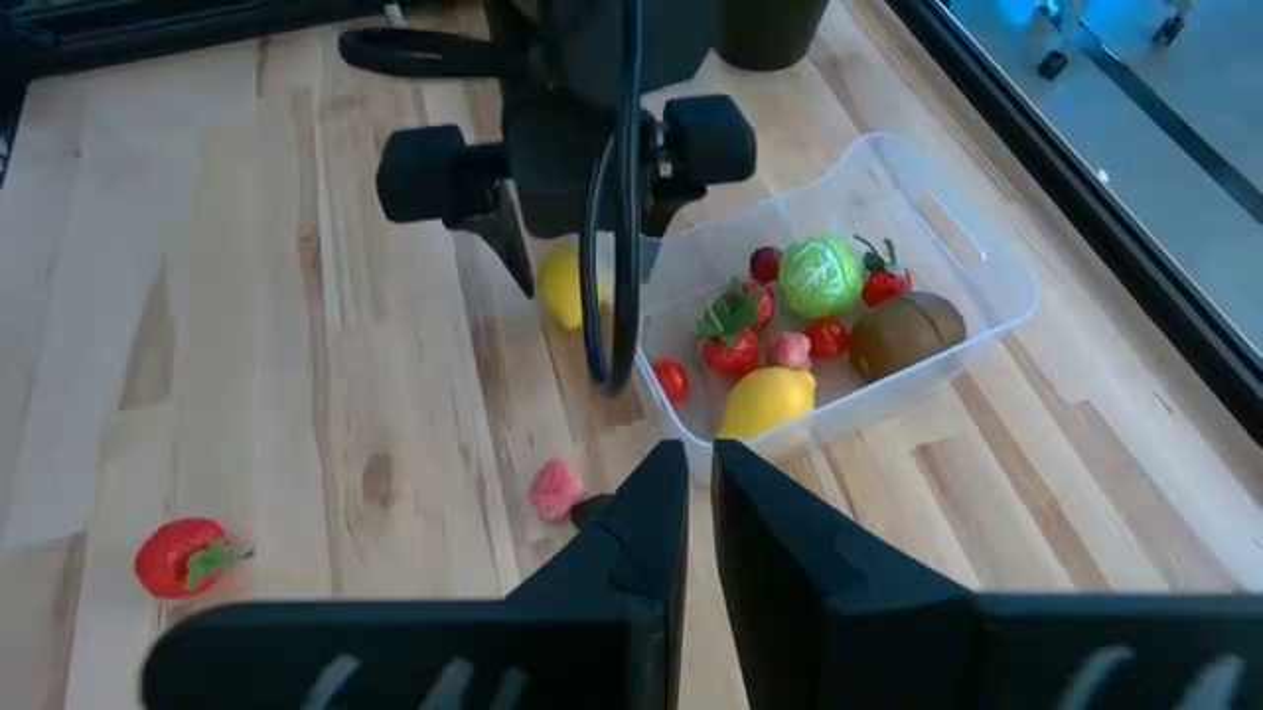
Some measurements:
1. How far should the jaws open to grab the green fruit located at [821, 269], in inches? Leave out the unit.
1.9
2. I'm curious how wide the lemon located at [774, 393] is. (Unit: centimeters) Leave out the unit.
3.2
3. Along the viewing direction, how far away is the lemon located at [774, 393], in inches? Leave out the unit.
13.0
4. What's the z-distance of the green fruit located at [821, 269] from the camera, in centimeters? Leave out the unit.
36.3
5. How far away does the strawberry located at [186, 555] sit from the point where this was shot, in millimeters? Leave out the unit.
314
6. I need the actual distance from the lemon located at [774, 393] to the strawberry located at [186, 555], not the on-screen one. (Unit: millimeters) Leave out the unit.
305
